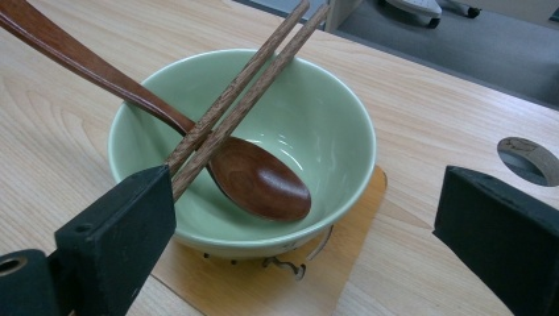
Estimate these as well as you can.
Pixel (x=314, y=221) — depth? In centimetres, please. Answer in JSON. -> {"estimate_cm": 15.9}
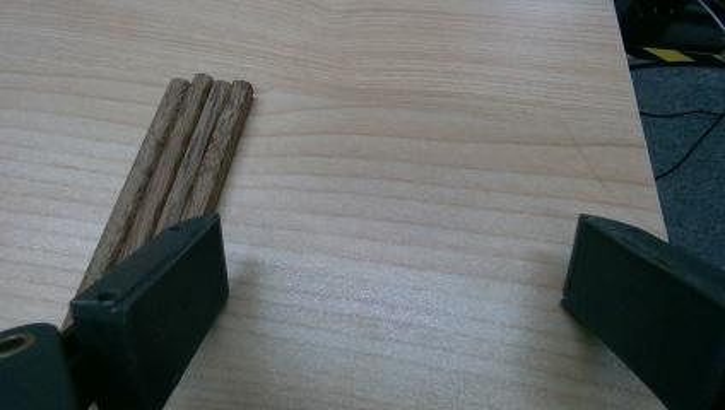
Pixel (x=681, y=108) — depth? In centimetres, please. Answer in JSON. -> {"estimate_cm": 90.0}
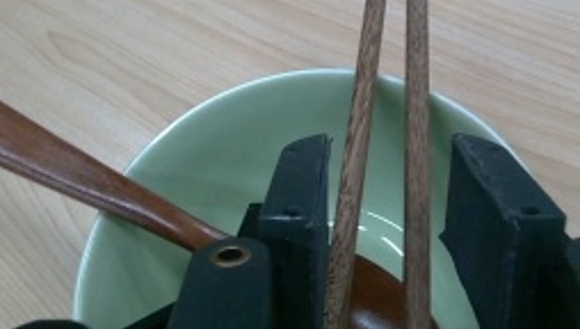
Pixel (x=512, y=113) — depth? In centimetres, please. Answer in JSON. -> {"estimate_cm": 21.8}
